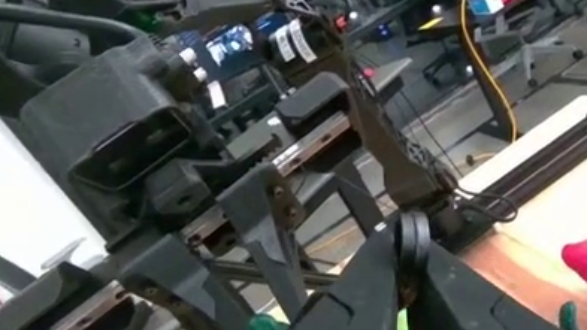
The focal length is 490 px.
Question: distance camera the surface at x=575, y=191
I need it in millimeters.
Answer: 660

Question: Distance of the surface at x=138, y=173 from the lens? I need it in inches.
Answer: 8.7

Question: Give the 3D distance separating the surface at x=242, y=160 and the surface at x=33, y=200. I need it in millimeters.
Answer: 3775

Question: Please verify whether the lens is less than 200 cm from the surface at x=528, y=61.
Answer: No

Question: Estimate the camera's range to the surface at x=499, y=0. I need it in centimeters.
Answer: 225.1

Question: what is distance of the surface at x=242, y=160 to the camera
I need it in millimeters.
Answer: 238

